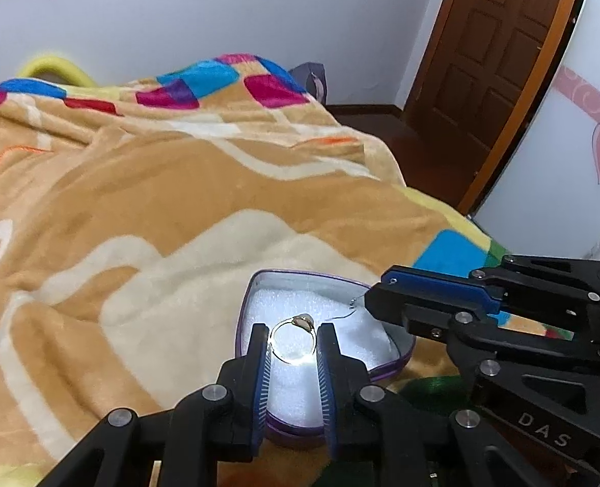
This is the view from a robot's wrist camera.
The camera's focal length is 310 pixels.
| more distant of the wooden door located at (497, 39) / the patterned orange blanket located at (115, 212) | The wooden door |
| the purple heart-shaped box located at (402, 351) distance from lens | 155 mm |
| farther object (pixel (414, 226) | pixel (153, 22)) | Pixel (153, 22) |
